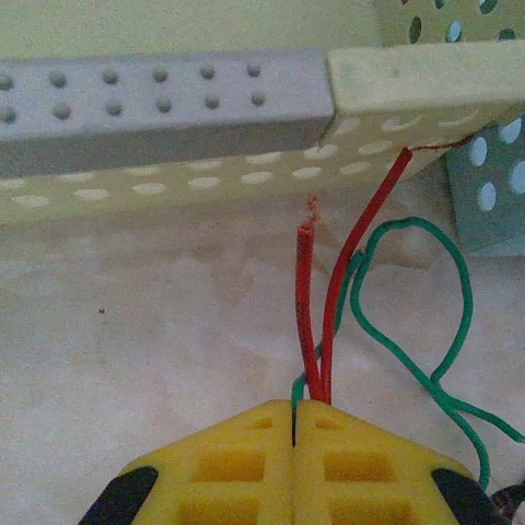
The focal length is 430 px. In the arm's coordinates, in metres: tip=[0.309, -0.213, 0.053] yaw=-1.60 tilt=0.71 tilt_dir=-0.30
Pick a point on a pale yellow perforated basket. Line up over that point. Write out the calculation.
Pale yellow perforated basket: at (424, 71)
Going straight down, the gripper lands at: (264, 405)
Gap right in the picture ≈ 0.009 m
Gap up in the picture ≈ 0.056 m
Picture right, in the arm's axes = (cos(yaw), sin(yaw)) = (cos(-1.60), sin(-1.60)) = (-0.029, -1.000)
Picture up, in the arm's axes = (-sin(yaw), cos(yaw)) = (1.000, -0.029)
Move = gap right × picture right + gap up × picture up = 0.009 × (-0.029, -1.000) + 0.056 × (1.000, -0.029) = (0.056, -0.011) m
Goal = tip + move = (0.309, -0.213) + (0.056, -0.011) = (0.365, -0.224) m
Distance to move = √(0.056² + (-0.011)²) = 0.057 m
Lined up already (within 0.02 m)? 0.057 ≥ 0.02, so no
